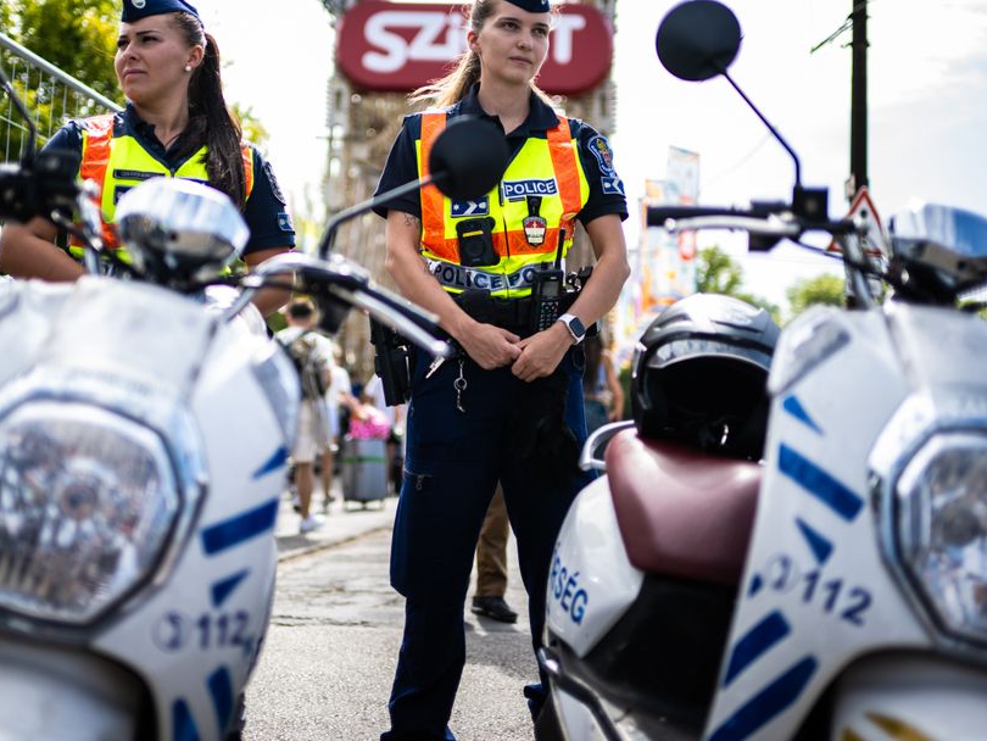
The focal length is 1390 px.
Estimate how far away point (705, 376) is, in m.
2.789
